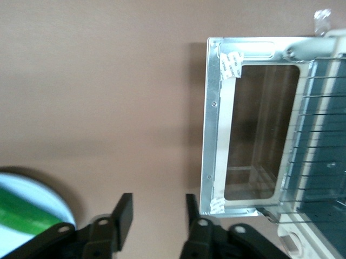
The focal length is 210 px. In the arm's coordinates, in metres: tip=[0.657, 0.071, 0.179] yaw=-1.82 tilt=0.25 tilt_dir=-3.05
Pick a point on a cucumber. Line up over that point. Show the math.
Cucumber: pixel (21, 210)
Spot straight below the gripper: (159, 122)
Gap right in the picture: about -0.231 m
Gap up in the picture: about -0.134 m
Picture right, in the arm's axes = (cos(yaw), sin(yaw)) = (cos(-1.82), sin(-1.82)) = (-0.247, -0.969)
Picture up, in the arm's axes = (-sin(yaw), cos(yaw)) = (0.969, -0.247)
Move = gap right * picture right + gap up * picture up = -0.231 * (-0.247, -0.969) + (-0.134) * (0.969, -0.247) = (-0.073, 0.257) m
New position = tip + move = (0.657, 0.071) + (-0.073, 0.257) = (0.584, 0.328) m
Distance to move = sqrt((-0.073)^2 + 0.257^2) = 0.267 m
Lined up already (within 0.02 m)? 0.267 >= 0.02, so no
